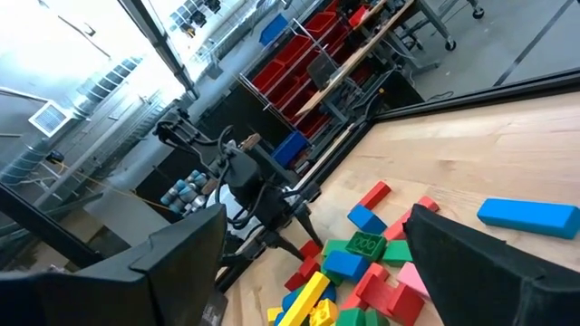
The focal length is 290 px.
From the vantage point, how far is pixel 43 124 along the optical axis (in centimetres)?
345.1

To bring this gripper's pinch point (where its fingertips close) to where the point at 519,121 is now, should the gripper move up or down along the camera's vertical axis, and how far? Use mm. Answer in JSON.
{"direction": "up", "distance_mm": 73}

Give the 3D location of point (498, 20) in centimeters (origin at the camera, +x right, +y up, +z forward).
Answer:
(216.6, 151.3, 303.2)

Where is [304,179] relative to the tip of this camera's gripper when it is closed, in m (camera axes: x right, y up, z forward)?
(0.026, -0.025, 0.754)

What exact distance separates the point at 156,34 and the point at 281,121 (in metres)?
2.010

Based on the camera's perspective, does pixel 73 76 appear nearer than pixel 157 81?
Yes

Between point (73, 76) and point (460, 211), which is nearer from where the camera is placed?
point (460, 211)

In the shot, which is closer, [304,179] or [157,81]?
[304,179]

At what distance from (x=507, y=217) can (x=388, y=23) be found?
3.628 meters

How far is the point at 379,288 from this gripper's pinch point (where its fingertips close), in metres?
0.249

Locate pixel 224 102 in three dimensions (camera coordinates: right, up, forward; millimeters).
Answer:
(-1058, 977, 4602)

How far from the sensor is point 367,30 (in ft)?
12.818

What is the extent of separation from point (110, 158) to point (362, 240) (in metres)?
5.047

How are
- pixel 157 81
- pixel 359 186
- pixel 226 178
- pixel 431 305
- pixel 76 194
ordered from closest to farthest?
1. pixel 431 305
2. pixel 226 178
3. pixel 359 186
4. pixel 157 81
5. pixel 76 194

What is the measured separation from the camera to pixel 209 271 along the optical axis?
88 millimetres

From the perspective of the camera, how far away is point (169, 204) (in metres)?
2.762

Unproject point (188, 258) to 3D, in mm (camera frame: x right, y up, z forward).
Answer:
(-26, -23, 73)

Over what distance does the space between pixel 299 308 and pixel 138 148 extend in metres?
4.998

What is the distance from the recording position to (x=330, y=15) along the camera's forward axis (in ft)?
14.525

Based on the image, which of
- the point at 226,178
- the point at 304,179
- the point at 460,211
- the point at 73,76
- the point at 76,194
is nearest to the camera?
the point at 460,211

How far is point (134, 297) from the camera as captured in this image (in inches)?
2.05

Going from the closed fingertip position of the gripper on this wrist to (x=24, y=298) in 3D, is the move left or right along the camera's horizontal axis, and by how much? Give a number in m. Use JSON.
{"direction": "left", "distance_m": 0.042}

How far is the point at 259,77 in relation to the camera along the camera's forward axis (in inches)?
174.88

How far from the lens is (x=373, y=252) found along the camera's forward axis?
0.366 meters

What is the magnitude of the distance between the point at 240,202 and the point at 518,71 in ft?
7.822

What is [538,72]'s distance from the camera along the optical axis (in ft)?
6.082

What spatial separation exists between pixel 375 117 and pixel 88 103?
403.2 cm
